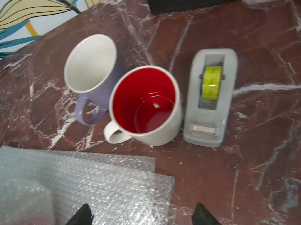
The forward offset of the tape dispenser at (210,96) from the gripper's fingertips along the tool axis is 4.6 inches.
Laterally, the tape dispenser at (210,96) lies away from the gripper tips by 3.3 inches right.
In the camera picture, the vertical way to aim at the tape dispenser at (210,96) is up.
